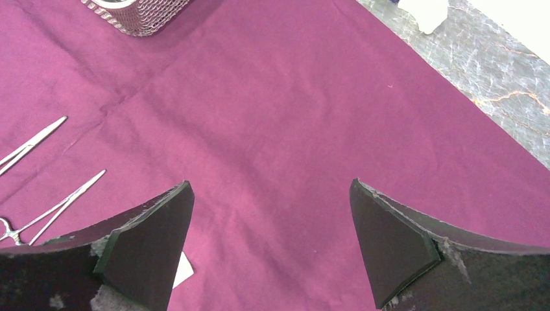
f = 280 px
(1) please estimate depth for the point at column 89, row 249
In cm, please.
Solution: I'd say 6.6 centimeters.
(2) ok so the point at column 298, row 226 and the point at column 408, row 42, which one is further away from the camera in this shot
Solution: The point at column 408, row 42 sits farther back.
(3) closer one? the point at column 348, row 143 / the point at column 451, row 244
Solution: The point at column 451, row 244 is the nearer one.
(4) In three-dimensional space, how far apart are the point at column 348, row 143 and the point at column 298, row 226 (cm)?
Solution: About 11.1 centimeters.
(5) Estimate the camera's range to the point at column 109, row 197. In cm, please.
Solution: 28.6 centimeters from the camera.
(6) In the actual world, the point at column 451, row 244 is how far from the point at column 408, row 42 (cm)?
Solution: Close to 36.3 centimeters.
